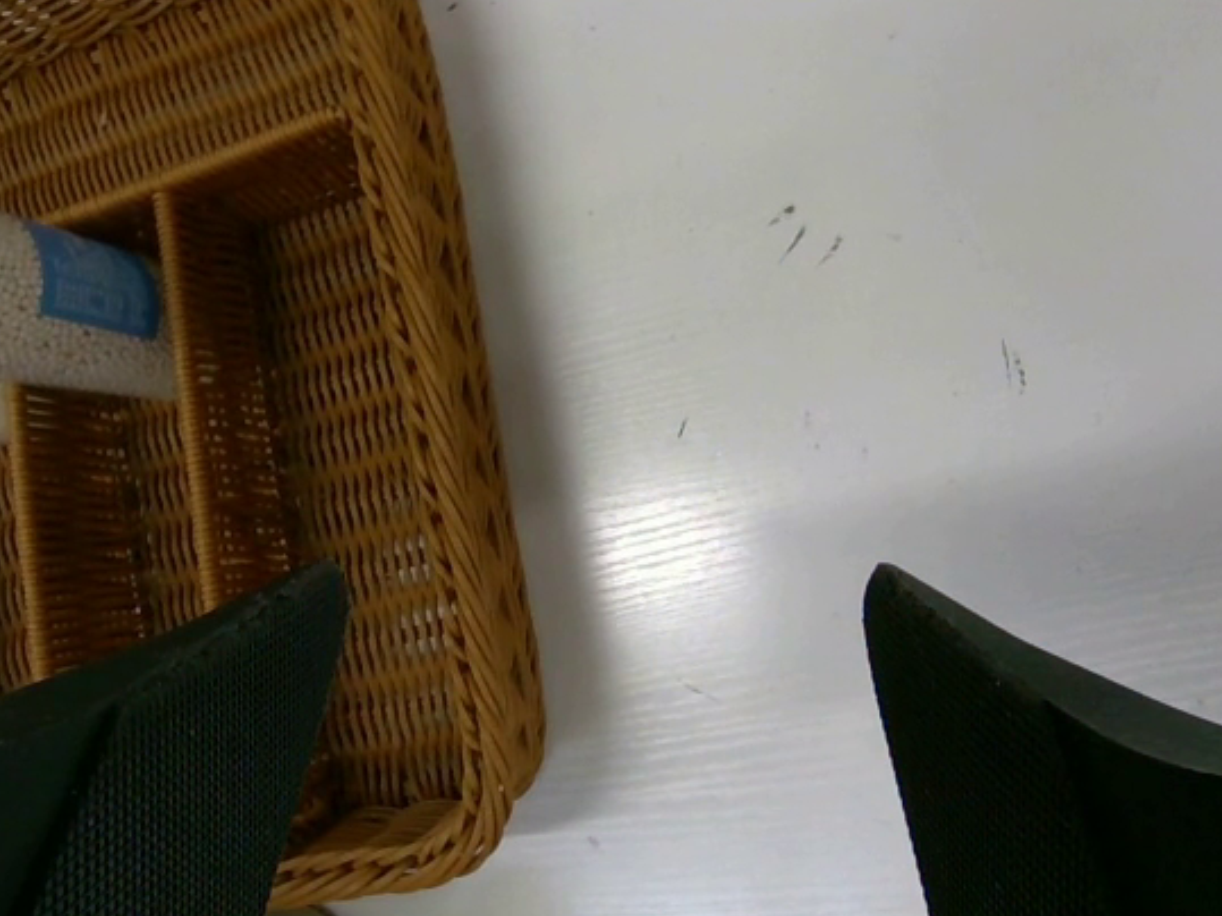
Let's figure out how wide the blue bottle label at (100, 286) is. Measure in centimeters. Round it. Something like 5 cm.
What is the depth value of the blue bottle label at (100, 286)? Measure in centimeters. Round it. I'd estimate 33 cm.
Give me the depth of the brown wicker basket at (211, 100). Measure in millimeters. Estimated at 394 mm.
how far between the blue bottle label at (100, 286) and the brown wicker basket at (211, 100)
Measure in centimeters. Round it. Straight line: 12 cm.
